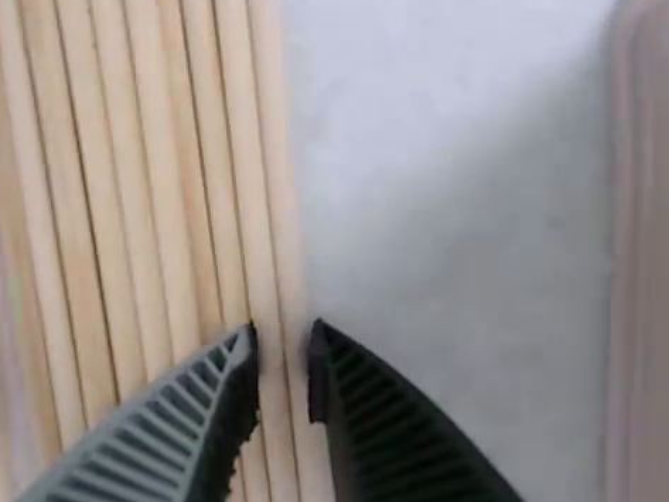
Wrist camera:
1. Would the point at (13,277) be more than 5.6 cm from the camera in this shot? Yes or no?
yes
2. Estimate depth: the point at (474,419).
13.1 cm
3. Can you estimate how far the point at (625,222) is from the point at (540,163)?
1.9 cm
4. Is the point at (625,222) out past 28 cm from the camera? Yes or no?
no
5. What depth would a depth sensor at the camera report for the point at (540,163)?
11.6 cm
6. Next: the point at (456,484) or the point at (425,345), which is closer to the camera?
the point at (456,484)
